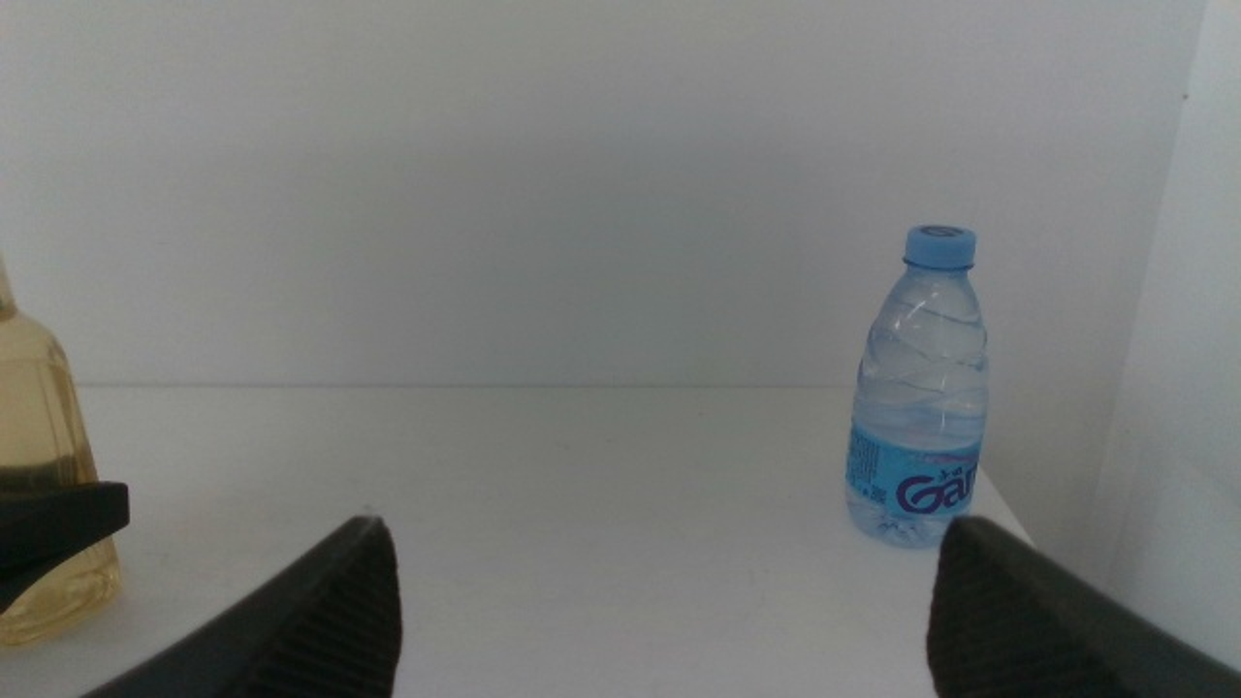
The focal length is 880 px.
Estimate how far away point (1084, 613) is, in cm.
8.8
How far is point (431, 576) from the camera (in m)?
0.436
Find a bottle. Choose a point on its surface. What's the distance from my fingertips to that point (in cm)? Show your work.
Where the fingertips would meet: pixel (669, 580), depth ≈ 11.9 cm
Bottle: pixel (920, 398), depth ≈ 43.7 cm
Ahead = object depth - fingertip depth = 43.7 - 11.9 = 31.8 cm
Right of the fingertips ≈ 14.2 cm
Down from the fingertips ≈ -0.6 cm
Total distance = √(ahead² + right² + down²) = √(31.8² + 14.2² + (-0.6)²) = 34.8 cm
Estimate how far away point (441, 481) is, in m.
0.526
